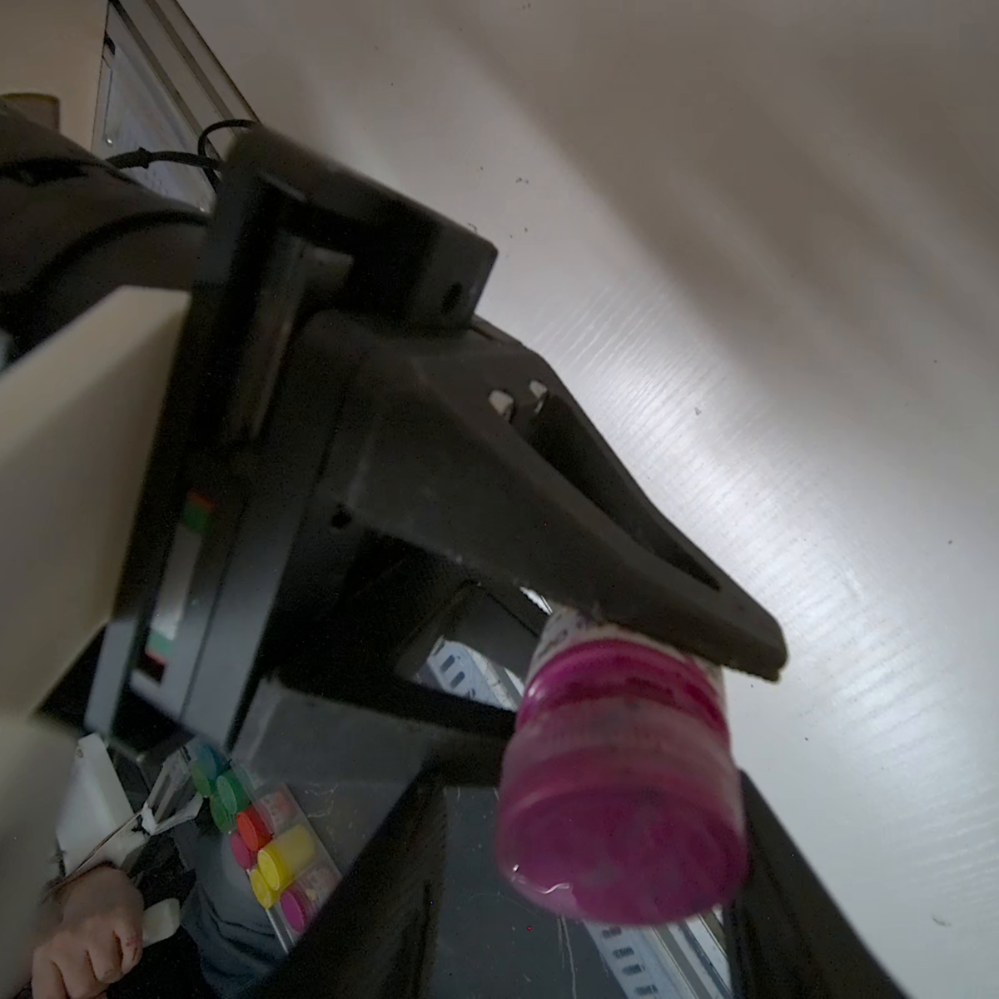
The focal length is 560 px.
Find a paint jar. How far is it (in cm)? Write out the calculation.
Position in the image: (623, 834)
Endpoints: (505, 753), (740, 789)
Size in the image = sqrt((740 - 505)^2 + (789 - 753)^2) = 238 px
Actual size ≈ 3.2 cm
Distance = focal length * actual size / size in the image = 560 * 3.2 / 238 = 7.5 cm
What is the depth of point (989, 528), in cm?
17.7
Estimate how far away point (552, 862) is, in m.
0.074
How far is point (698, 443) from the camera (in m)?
0.223
